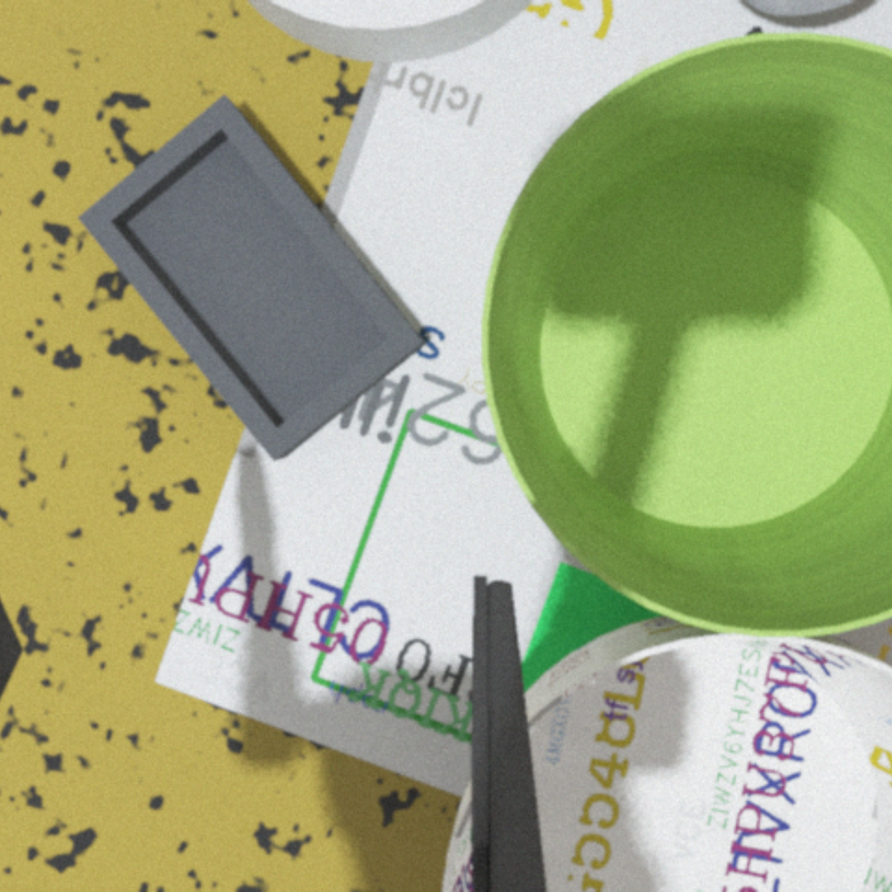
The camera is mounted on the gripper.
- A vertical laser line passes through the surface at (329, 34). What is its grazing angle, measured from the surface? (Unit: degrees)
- 0 deg
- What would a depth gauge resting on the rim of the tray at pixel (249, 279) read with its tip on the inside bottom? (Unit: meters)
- 0.008 m
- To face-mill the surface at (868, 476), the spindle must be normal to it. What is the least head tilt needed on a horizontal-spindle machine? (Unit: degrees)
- 16 deg
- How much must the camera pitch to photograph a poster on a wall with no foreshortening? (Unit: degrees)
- 85 deg
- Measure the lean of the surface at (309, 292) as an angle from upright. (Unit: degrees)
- 90 deg
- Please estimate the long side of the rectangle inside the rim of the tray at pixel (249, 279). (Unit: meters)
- 0.065 m
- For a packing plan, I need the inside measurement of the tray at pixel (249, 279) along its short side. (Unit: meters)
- 0.036 m
